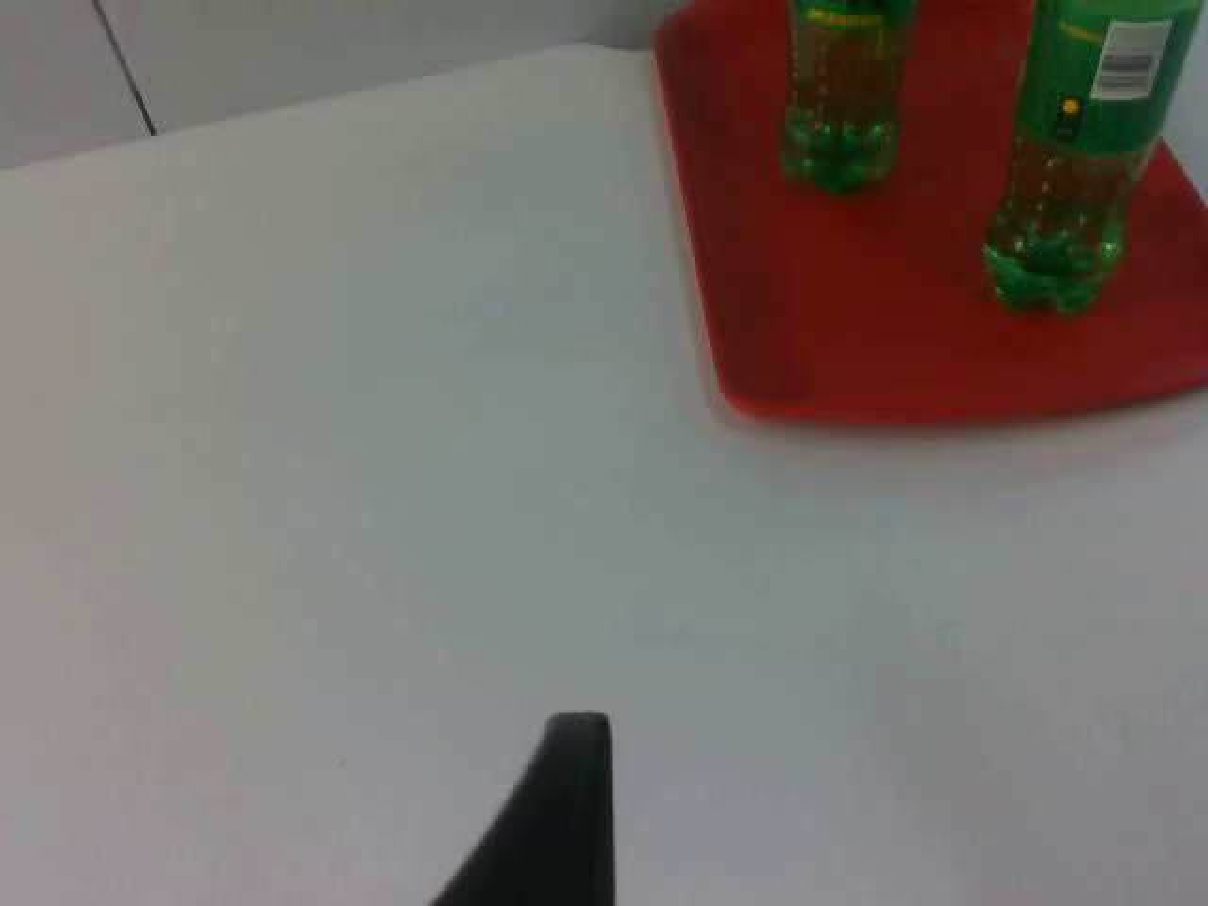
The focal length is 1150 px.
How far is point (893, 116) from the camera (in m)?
0.60
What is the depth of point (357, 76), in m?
0.72
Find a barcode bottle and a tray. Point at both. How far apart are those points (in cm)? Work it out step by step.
Barcode bottle: pixel (1074, 170), depth ≈ 49.9 cm
Tray: pixel (906, 361), depth ≈ 54.1 cm
Gap in the image plane ≈ 9.8 cm
Depth gap = 54.1 - 49.9 = 4.2 cm
Total distance = √(gap in the image plane² + depth gap²) = √(9.8² + 4.2²) = 10.7 cm
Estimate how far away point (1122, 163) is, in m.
0.49
